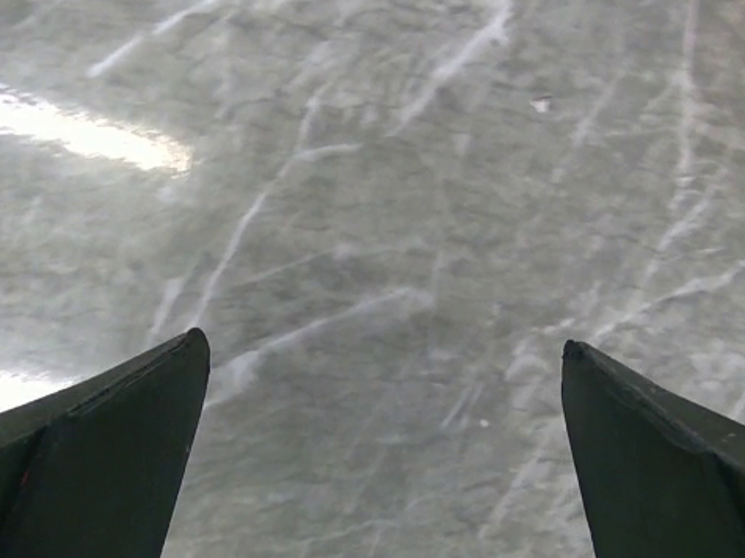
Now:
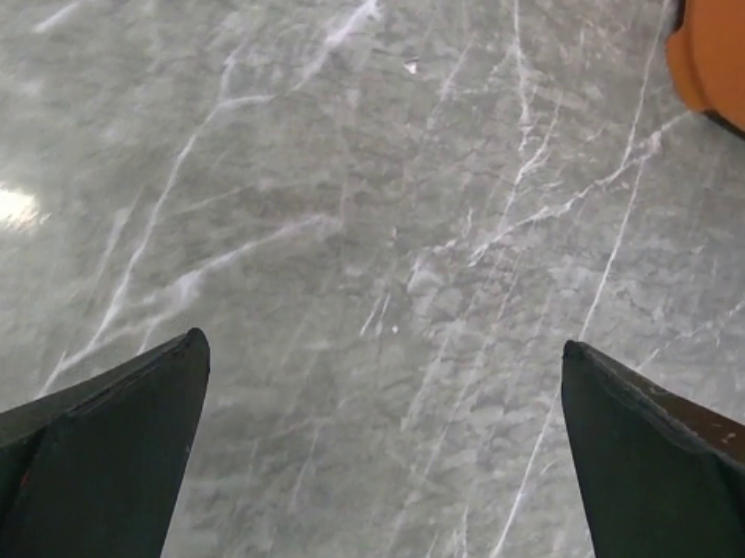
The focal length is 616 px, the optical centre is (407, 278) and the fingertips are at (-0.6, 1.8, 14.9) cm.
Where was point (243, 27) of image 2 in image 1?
[333, 60]
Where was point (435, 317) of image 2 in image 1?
[536, 410]
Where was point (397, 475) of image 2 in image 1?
out of view
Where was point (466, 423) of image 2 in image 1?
[560, 535]
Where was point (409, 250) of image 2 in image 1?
[512, 331]
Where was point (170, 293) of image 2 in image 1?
[221, 376]
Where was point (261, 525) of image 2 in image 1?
out of view
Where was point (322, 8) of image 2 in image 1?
[433, 33]
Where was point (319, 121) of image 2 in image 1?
[416, 174]
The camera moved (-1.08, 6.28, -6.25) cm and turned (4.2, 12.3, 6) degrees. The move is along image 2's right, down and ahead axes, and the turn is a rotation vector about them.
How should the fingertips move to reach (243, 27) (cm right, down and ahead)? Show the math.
In image 1: (333, 60)
Lens distortion: small
With the camera's turn undone = (333, 60) rotated by (-4.2, -12.3, -6) degrees = (175, 116)
Shift in y = 116 − 27 = 89 px
Pixels from centre = 116 − 278 = -162 px
Depth = (focal length × move down − pixels from centre × move ahead) ÷ shift = (616 × 6.28 − (-162) × (-6.25)) ÷ 89 = (3868.48 − 1012.5) ÷ 89 = 2855.98 ÷ 89 = 32.1 cm
Right of the camera = (x − centre x) × depth ÷ focal length = (243 − 407) × 32.1 ÷ 616 = -8.5 cm
Down from the camera = (y − centre y) × depth ÷ focal length = (27 − 278) × 32.1 ÷ 616 = -13.1 cm
Offset = (right, down, depth) − fingertips = (-8.5, -13.1, 32.1) − (-0.6, 1.8, 14.9) = (-7.9, -14.9, 17.2) cm
Would closing now pinch that exact spot? no
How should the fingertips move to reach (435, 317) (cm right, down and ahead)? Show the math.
In image 1: (536, 410)
Lens distortion: small
With the camera's turn undone = (536, 410) rotated by (-4.2, -12.3, -6) degrees = (418, 447)
Shift in y = 447 − 317 = 130 px
Pixels from centre = 447 − 278 = 169 px
Depth = (focal length × move down − pixels from centre × move ahead) ÷ shift = (616 × 6.28 − 169 × (-6.25)) ÷ 130 = (3868.48 − (-1056.25)) ÷ 130 = 4924.73 ÷ 130 = 37.9 cm
Right of the camera = (x − centre x) × depth ÷ focal length = (435 − 407) × 37.9 ÷ 616 = 1.7 cm
Down from the camera = (y − centre y) × depth ÷ focal length = (317 − 278) × 37.9 ÷ 616 = 2.4 cm
Offset = (right, down, depth) − fingertips = (1.7, 2.4, 37.9) − (-0.6, 1.8, 14.9) = (2.3, 0.6, 23.0) cm
Would closing now pinch that exact spot? no
